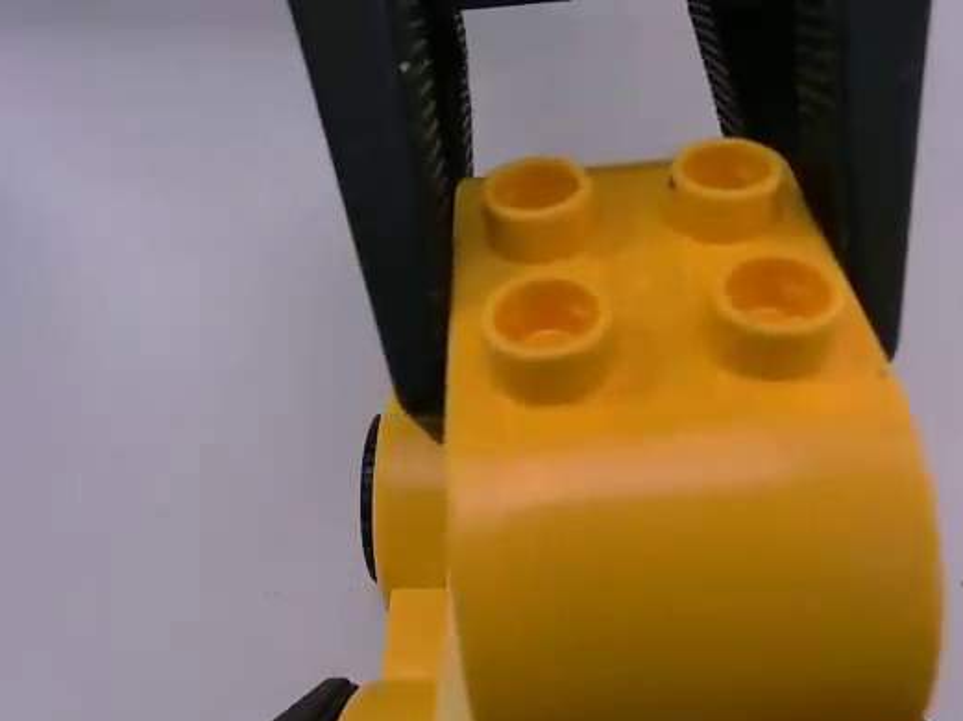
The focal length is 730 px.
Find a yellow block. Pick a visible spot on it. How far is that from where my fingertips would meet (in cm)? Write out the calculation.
Where the fingertips would meet: pixel (591, 718), depth ≈ 9.5 cm
Yellow block: pixel (692, 535), depth ≈ 4.9 cm
Forward = object depth - fingertip depth = 4.9 - 9.5 = -4.6 cm
Right of the fingertips ≈ 0.7 cm
Down from the fingertips ≈ -2.9 cm
Total distance = √(forward² + right² + down²) = √((-4.6)² + 0.7² + (-2.9)²) = 5.5 cm
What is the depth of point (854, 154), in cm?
6.0
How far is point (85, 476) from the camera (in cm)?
13.0
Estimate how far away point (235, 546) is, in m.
0.12
